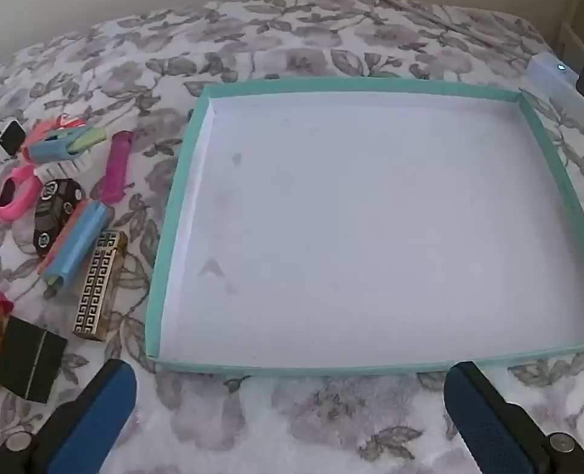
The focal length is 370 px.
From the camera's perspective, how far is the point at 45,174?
0.282 metres

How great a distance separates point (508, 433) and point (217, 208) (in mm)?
235

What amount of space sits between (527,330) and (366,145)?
18.3 cm

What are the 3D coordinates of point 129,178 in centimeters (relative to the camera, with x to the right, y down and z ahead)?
(-13.8, -5.1, 29.5)

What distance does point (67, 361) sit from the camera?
21.4cm

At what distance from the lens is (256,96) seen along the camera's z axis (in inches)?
12.14

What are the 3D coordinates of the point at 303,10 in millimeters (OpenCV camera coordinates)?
(16, -302, 430)

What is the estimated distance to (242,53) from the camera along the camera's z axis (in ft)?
1.213

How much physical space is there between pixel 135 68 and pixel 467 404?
1.504 ft

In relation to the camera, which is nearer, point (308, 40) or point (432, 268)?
point (432, 268)

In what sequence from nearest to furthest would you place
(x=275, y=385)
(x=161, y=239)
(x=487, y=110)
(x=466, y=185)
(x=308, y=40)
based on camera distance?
(x=275, y=385), (x=161, y=239), (x=466, y=185), (x=487, y=110), (x=308, y=40)

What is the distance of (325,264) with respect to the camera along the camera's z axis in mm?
237

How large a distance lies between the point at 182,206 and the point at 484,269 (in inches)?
8.40

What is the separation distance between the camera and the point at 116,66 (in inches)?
15.74

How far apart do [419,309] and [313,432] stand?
0.097m

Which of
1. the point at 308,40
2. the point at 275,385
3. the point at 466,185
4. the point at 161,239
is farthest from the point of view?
the point at 308,40

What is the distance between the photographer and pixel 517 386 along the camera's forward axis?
0.186m

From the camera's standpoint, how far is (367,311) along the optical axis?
219 millimetres

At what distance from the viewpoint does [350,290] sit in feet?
0.745

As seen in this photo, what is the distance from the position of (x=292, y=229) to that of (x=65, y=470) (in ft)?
0.682

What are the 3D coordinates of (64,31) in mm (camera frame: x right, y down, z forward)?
(-419, -390, 522)

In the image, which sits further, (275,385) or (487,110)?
(487,110)

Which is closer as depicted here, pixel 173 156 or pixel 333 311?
pixel 333 311
